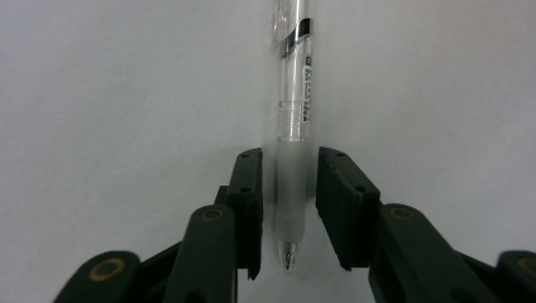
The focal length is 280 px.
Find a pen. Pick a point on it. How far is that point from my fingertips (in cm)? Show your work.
Where the fingertips would meet: at (291, 169), depth: about 11.4 cm
Pen: at (285, 20), depth: about 10.0 cm
Forward = object depth - fingertip depth = 10.0 - 11.4 = -1.4 cm
Right of the fingertips: about -0.3 cm
Down from the fingertips: about -5.5 cm
Total distance = sqrt(forward^2 + right^2 + down^2) = sqrt((-1.4)^2 + (-0.3)^2 + (-5.5)^2) = 5.7 cm
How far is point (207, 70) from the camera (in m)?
0.105
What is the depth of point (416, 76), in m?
0.107
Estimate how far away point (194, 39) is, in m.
0.104
